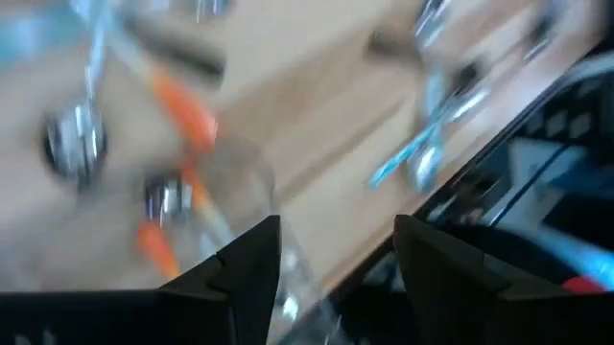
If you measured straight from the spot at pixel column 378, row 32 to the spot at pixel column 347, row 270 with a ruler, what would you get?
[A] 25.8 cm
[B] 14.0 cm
A
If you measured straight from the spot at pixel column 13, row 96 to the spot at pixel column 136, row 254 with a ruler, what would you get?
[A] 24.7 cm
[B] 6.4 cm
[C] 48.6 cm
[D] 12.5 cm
D
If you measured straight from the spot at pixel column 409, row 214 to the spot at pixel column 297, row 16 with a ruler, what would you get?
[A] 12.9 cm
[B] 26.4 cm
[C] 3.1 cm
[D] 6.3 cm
B
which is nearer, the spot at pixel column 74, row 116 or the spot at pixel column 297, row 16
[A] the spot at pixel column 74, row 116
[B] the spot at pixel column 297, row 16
A
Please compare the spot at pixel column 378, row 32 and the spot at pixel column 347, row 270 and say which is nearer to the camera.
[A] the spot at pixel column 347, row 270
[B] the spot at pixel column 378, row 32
B
